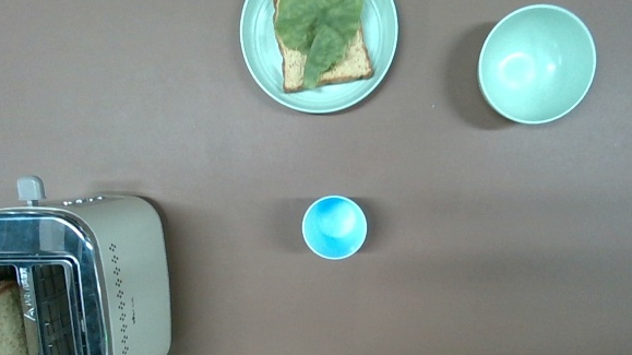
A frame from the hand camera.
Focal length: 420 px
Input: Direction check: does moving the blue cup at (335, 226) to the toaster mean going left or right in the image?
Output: Left
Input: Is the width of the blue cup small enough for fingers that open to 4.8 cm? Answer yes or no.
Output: No
